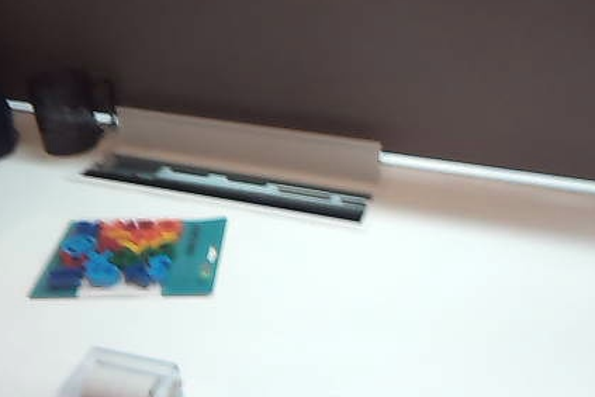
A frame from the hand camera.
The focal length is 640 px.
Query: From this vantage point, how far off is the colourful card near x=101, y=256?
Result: Roughly 65.5 centimeters.
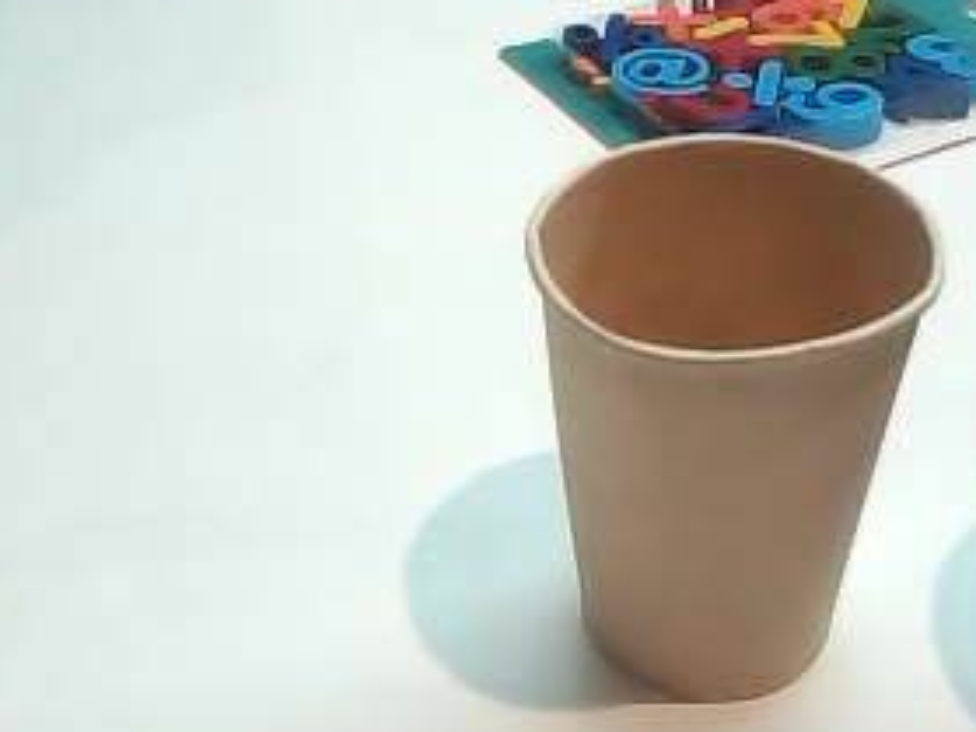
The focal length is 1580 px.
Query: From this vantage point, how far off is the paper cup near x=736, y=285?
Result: Roughly 32.7 centimeters.
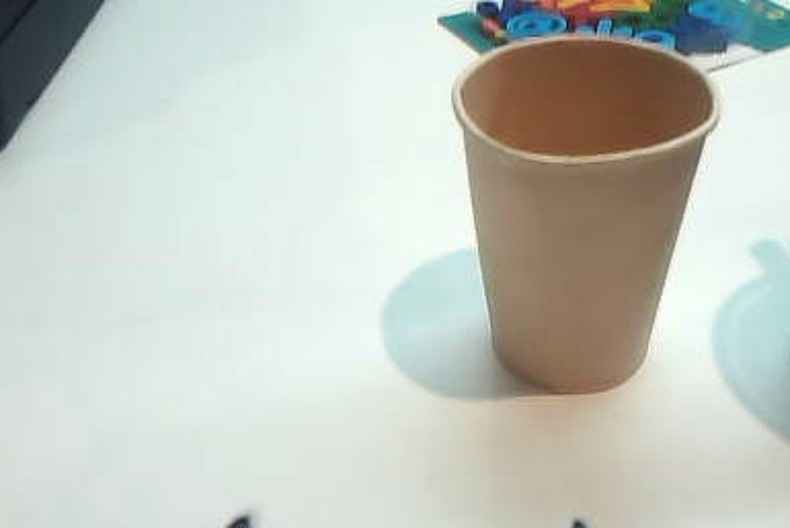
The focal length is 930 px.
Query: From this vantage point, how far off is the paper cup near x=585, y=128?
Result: Roughly 30.3 centimeters.
